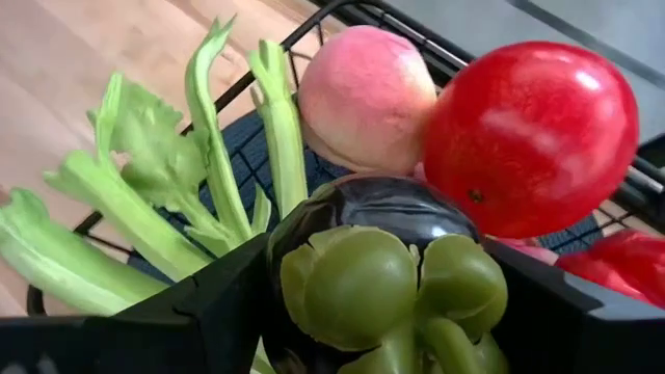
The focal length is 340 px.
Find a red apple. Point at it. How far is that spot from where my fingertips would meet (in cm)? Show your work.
Where the fingertips would meet: at (372, 244), depth ≈ 10.9 cm
Red apple: at (532, 125), depth ≈ 11.8 cm
Forward = object depth - fingertip depth = 11.8 - 10.9 = 0.9 cm
Right of the fingertips ≈ 5.7 cm
Down from the fingertips ≈ -4.0 cm
Distance = √(forward² + right² + down²) = √(0.9² + 5.7² + (-4.0)²) = 7.0 cm
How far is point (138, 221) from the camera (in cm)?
12.8
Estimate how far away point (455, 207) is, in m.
0.089
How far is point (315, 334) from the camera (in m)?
0.069
